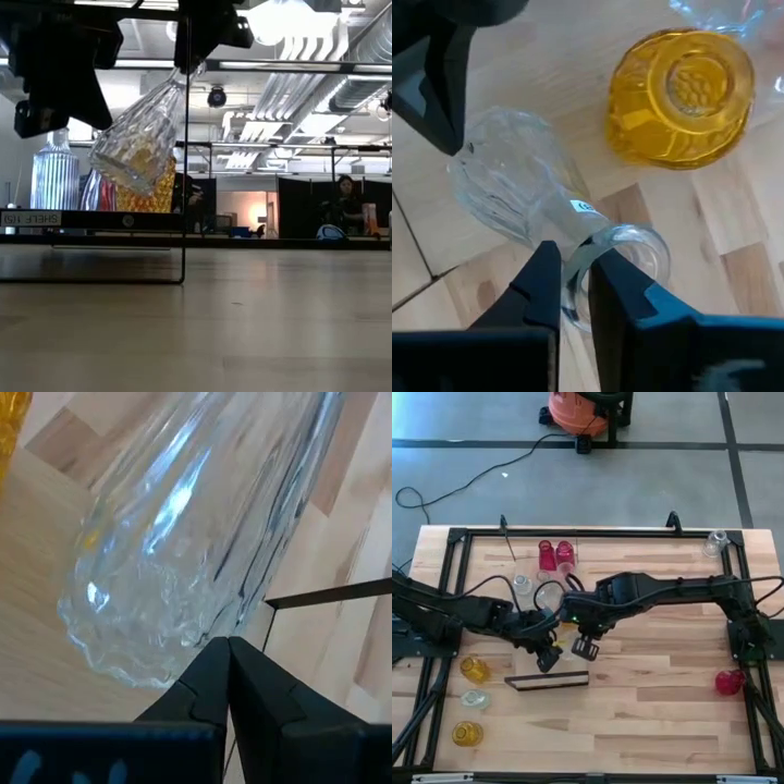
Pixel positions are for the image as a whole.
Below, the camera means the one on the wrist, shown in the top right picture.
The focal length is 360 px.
Input: Would you say the yellow vase at x=682, y=98 is wider than 0.13 metres? (Y/N)
Output: N.
